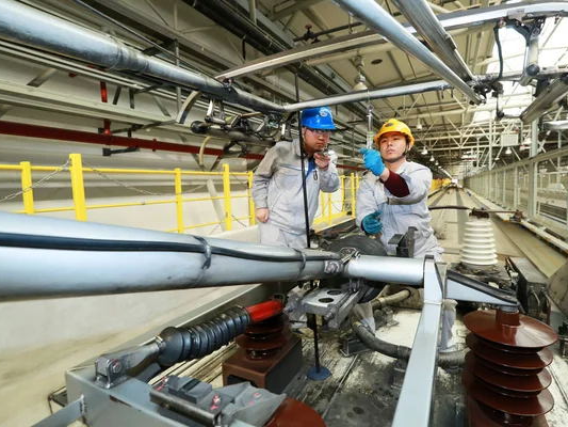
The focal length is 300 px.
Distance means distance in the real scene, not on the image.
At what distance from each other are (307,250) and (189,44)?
280cm

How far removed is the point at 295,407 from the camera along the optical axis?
825 millimetres

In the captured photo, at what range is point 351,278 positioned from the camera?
111cm

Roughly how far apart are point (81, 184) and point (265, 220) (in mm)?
1565

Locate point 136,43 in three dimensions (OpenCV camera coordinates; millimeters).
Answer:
(-1623, -1882, 3365)

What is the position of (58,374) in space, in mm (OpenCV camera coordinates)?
(-1362, 969, 1853)

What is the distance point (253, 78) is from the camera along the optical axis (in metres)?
3.71

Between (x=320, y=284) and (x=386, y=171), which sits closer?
(x=320, y=284)

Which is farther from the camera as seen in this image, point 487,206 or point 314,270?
point 487,206

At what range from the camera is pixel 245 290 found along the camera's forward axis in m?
1.20

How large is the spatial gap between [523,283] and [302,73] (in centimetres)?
318

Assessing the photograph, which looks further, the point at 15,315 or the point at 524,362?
the point at 15,315

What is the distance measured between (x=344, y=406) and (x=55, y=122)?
385cm

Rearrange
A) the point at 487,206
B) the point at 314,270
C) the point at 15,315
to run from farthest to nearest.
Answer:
the point at 487,206
the point at 15,315
the point at 314,270

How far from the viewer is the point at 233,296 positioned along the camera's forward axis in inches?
45.3

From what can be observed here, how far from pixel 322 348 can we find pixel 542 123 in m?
3.15

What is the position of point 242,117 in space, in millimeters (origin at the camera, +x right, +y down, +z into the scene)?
(-213, -493, 1553)

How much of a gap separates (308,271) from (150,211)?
3.99m

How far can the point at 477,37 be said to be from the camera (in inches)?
170

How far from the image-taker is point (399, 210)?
1.97 meters

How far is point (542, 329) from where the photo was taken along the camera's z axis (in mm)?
1058

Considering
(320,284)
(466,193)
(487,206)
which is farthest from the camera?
(466,193)

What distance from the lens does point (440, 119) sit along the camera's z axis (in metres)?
10.4
